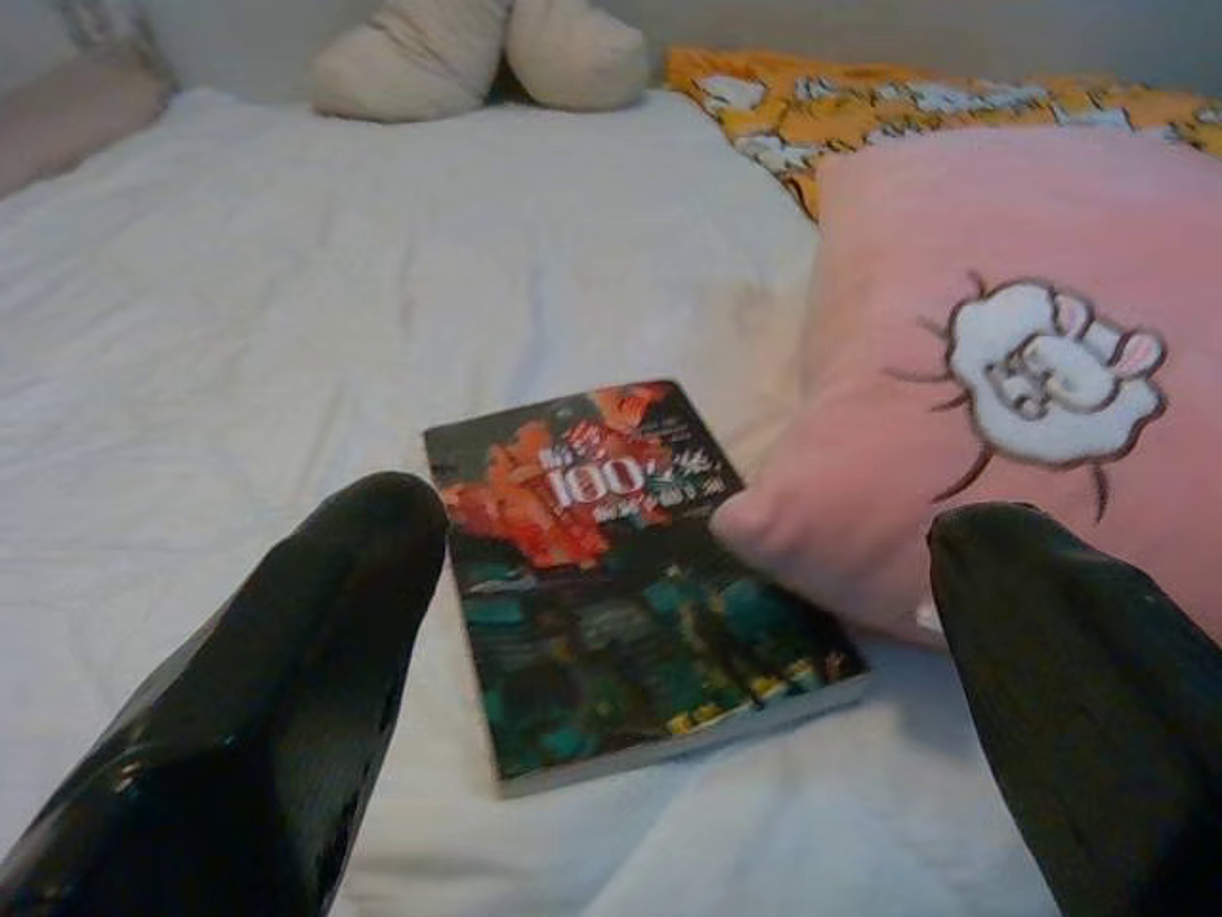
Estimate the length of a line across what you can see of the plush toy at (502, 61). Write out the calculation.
Real span ~ 44.0 cm
Opposite edges: (314, 61), (648, 61)
Apparent span = 648 - 314 = 334 px
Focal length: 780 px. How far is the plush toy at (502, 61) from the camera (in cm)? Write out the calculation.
Depth = focal length * real span / apparent span = 780 * 44.0 / 334 = 102.8 cm
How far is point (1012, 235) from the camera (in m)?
0.32
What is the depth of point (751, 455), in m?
0.41
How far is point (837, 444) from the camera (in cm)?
27.5
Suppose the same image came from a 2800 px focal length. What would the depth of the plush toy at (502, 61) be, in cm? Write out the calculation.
Depth = focal length * real span / apparent span = 2800 * 44.0 / 334 = 368.9 cm
